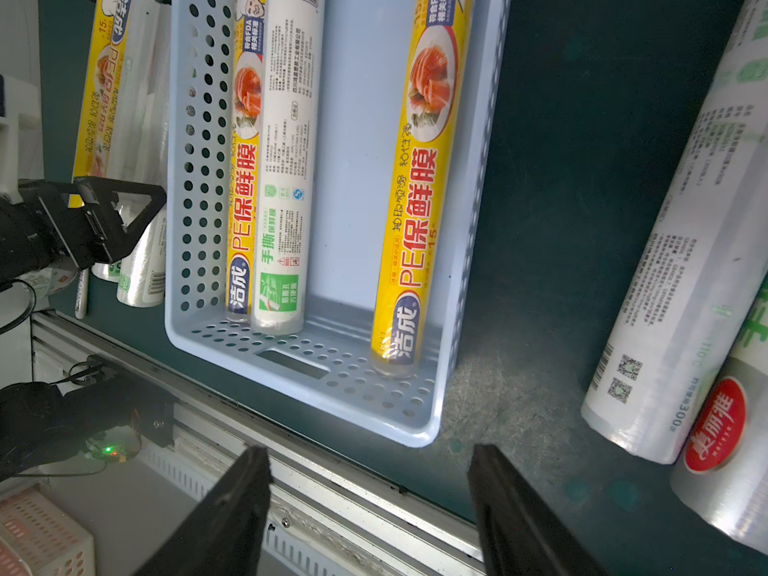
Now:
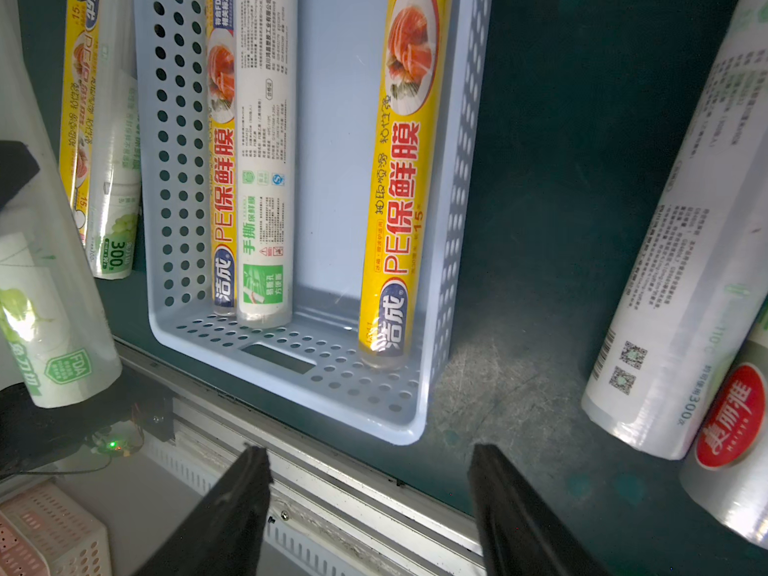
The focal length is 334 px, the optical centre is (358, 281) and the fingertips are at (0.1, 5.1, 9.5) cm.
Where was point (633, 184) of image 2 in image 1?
[629, 213]
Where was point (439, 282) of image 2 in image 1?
[458, 294]
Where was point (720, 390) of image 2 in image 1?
[706, 401]
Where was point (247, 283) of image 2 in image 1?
[264, 290]
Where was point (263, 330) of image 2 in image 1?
[276, 336]
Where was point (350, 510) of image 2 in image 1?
[352, 517]
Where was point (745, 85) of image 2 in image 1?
[727, 134]
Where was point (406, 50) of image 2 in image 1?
[427, 84]
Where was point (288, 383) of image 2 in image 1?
[304, 387]
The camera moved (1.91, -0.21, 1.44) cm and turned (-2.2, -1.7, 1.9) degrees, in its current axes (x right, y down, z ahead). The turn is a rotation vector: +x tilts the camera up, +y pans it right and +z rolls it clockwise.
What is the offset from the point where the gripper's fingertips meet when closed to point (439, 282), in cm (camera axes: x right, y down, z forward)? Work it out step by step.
Same point in image 1: (458, 294)
Lens distortion: small
With the camera's turn undone = (458, 294) rotated by (2.2, 1.7, -1.9) degrees = (469, 278)
Parallax in x = 469 - 439 = 30 px
Pixels from centre = 469 - 358 = 111 px
Depth = (focal length × move right - pixels from centre × move ahead) / parallax = (334 × 1.91 - 111 × 1.44) / 30 = (637.94 - 159.84) / 30 = 478.1 / 30 = 15.9 cm
Right of the camera = (x - centre x) × depth / focal length = (439 - 358) × 15.9 / 334 = 3.9 cm
Down from the camera = (y - centre y) × depth / focal length = (282 - 281) × 15.9 / 334 = 0.0 cm
From the fingertips = (right, down, depth) - fingertips = (3.9, 0.0, 15.9) - (0.1, 5.1, 9.5) = (3.8, -5.1, 6.4) cm
Would the fingertips close on that exact spot? no
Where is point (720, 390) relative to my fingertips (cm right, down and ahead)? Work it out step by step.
Same point in image 1: (706, 401)
Lens distortion: small
With the camera's turn undone = (706, 401) rotated by (2.2, 1.7, -1.9) degrees = (726, 378)
Parallax in y = 378 - 390 = -12 px
Pixels from centre = 378 - 281 = 97 px
Depth = (focal length × move down - pixels from centre × move ahead) / parallax = (334 × (-0.21) - 97 × 1.44) / (-12) = (-70.14 - 139.68) / (-12) = -209.82 / (-12) = 17.5 cm
Right of the camera ≈ 19.1 cm
Down from the camera ≈ 5.4 cm
From the fingertips = (right, down, depth) - fingertips = (19.1, 5.4, 17.5) - (0.1, 5.1, 9.5) = (19.0, 0.3, 8.0) cm
Would the fingertips close on that exact spot? no
